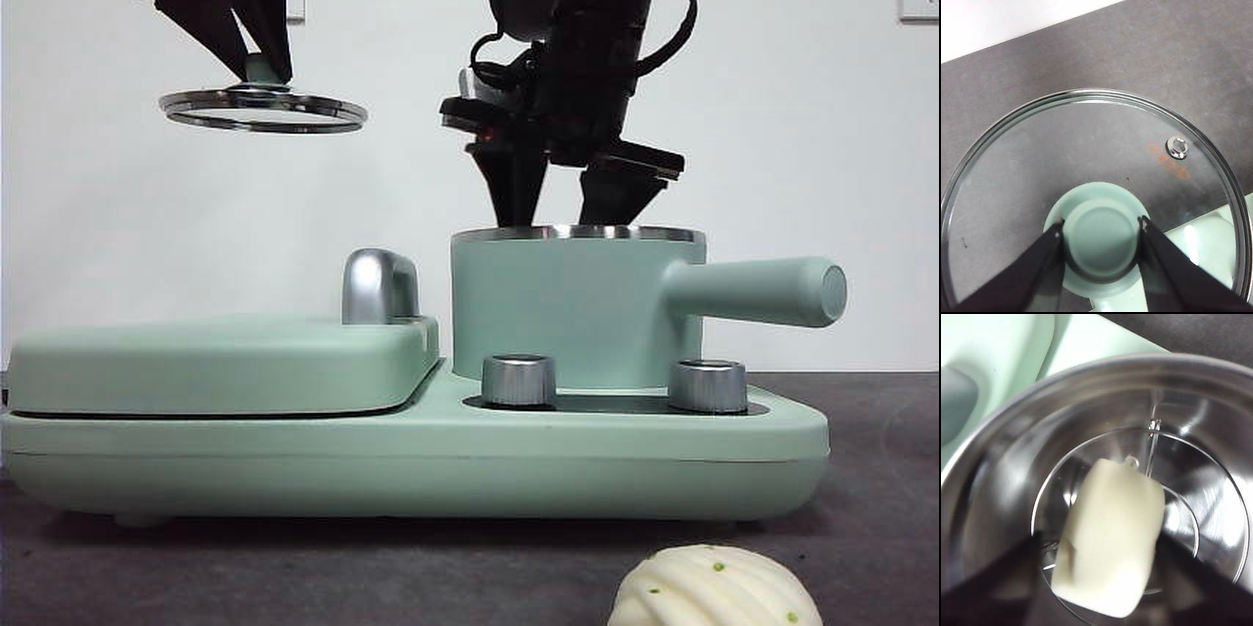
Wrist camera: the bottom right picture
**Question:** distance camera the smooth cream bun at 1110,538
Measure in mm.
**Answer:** 108 millimeters.

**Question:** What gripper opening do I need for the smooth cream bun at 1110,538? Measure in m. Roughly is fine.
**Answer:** 0.04 meters.

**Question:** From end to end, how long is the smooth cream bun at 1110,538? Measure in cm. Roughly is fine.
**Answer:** 6 centimeters.

